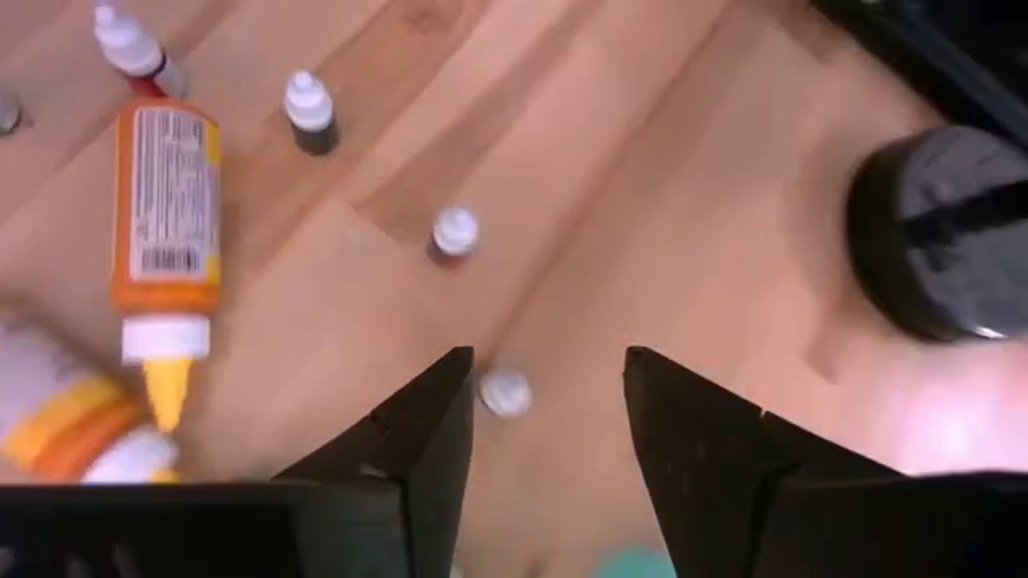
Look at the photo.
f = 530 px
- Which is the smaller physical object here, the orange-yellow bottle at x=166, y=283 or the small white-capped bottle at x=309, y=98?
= small white-capped bottle
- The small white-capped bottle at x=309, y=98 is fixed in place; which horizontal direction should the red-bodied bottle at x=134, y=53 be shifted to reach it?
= right
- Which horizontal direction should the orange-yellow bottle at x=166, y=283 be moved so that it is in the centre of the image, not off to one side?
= right
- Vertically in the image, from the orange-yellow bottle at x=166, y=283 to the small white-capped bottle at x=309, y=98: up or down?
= up
